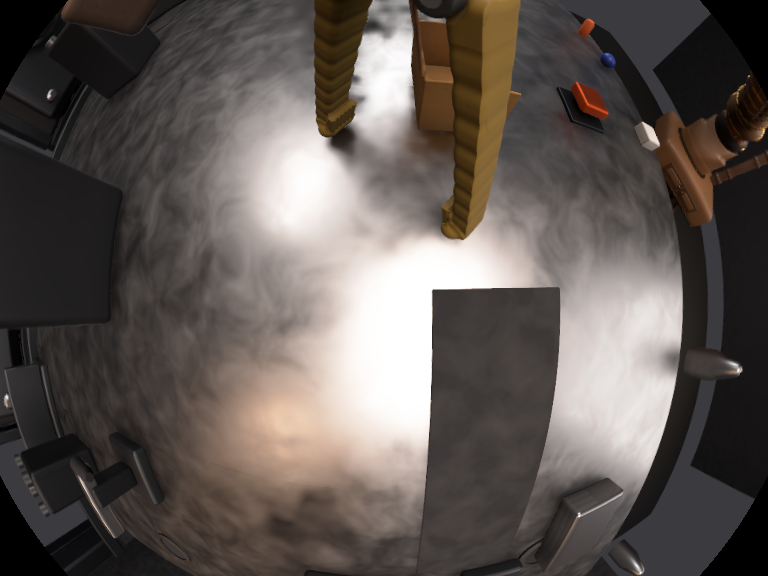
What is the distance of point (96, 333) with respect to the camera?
23.9 centimetres

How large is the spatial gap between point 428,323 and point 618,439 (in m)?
0.353

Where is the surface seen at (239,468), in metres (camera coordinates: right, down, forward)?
(-0.177, 0.221, 0.226)

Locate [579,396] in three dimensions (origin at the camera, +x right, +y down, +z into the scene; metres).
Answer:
(0.228, 0.127, 0.221)

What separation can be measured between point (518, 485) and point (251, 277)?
0.382 meters

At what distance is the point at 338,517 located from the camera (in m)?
0.220

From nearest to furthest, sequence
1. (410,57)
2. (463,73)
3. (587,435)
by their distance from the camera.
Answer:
(463,73), (587,435), (410,57)

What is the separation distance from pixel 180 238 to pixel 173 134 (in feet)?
0.627

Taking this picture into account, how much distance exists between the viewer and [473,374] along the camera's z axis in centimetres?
22.1

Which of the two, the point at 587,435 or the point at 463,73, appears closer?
the point at 463,73

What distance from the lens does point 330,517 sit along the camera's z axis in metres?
0.220

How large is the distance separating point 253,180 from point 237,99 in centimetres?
15.6

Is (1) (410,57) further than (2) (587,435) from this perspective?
Yes

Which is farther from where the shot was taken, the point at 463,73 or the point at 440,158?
the point at 440,158

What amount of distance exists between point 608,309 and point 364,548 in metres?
0.436

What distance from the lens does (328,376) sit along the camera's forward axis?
0.752 feet

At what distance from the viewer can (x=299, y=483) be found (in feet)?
0.734

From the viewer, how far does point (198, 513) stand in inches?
8.73

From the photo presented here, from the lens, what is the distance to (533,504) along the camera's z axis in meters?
0.214

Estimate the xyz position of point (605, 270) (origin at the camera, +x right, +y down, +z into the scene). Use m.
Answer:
(0.264, -0.021, 0.227)

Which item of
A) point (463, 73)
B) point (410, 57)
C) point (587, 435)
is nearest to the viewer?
point (463, 73)

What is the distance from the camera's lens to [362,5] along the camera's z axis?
0.240 ft

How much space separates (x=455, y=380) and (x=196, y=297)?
28.7 centimetres
